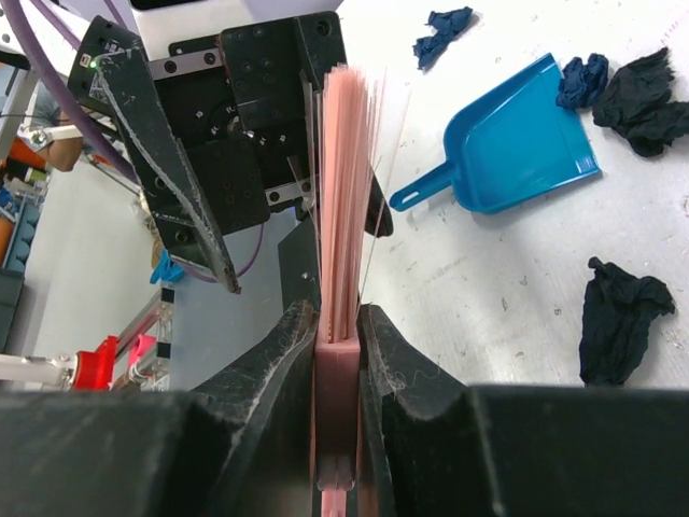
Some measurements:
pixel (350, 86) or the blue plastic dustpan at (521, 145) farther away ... blue plastic dustpan at (521, 145)
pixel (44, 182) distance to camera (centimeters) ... 294
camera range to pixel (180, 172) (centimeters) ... 20
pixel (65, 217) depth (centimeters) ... 280
